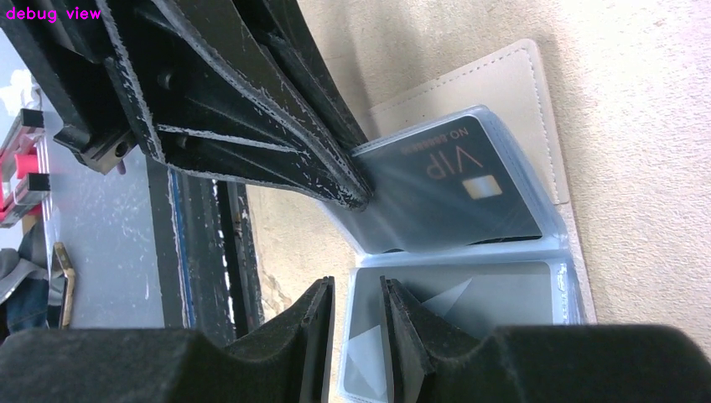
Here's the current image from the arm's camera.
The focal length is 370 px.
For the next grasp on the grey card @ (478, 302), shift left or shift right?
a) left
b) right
b) right
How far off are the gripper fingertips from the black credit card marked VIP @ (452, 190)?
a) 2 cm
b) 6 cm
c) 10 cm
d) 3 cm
b) 6 cm
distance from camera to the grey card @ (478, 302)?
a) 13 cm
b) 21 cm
a) 13 cm
